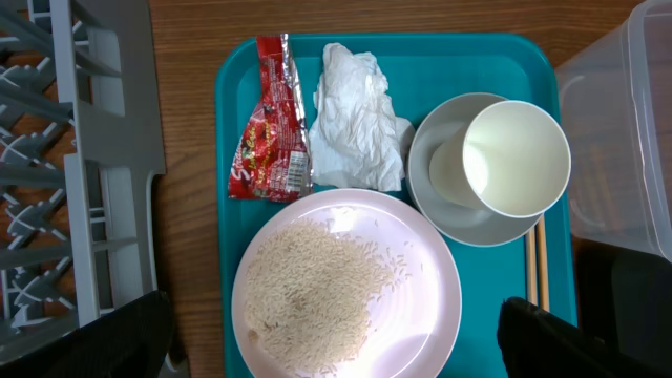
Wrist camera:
> In end-effector terms, how much left/right and up/down until the tool tip points at the large round pinkish-white plate at 416,314 (centimeters)?
Right: 6.9 centimeters, down: 15.4 centimeters.
> what's the in-plane offset to the teal plastic serving tray at 439,66 from the tool tip's line
Report lengths in centimeters.
Right: 9.4 centimeters, up: 3.6 centimeters.
> Figure out the distance from the fingertips to the white cup at 500,166. Report lengths in centimeters.
Roughly 23.6 centimeters.
> Left or right: which way must the jaws travel to line up with the crinkled red snack wrapper at 269,176?
Left.
> Fingertips to the white tissue at 360,137: how far (centimeters)?
Roughly 19.5 centimeters.
> How far does the hand need to go straight ahead to be even with the teal plastic serving tray at 439,66 (centimeters)?
Roughly 25.9 centimeters.
> what is distance of the crinkled red snack wrapper at 269,176 to the camera
Report lengths in centimeters.
Roughly 28.2 centimeters.
